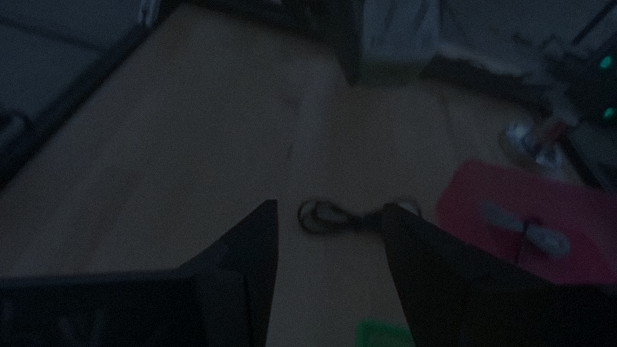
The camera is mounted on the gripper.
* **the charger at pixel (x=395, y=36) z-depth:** 14.0 centimetres
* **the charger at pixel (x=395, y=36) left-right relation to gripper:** right
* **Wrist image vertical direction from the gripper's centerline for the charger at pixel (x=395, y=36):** up
